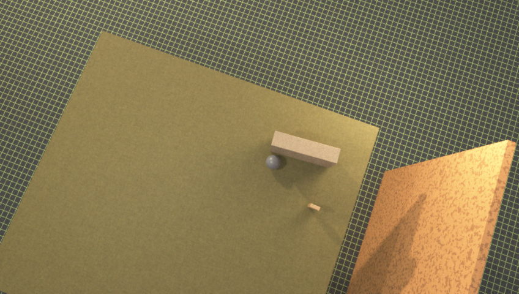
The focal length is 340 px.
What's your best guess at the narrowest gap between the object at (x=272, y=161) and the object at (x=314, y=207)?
roughly 137 mm
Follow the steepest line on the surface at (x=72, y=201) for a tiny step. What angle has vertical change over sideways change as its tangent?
roughly 0°
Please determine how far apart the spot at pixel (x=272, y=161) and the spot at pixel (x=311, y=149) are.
roughly 125 mm
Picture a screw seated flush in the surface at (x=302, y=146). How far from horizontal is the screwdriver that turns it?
roughly 90°
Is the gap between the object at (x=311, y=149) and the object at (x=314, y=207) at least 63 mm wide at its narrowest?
yes
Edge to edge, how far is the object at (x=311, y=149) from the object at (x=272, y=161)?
roughly 11 mm
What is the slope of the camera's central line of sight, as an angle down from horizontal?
roughly 81°
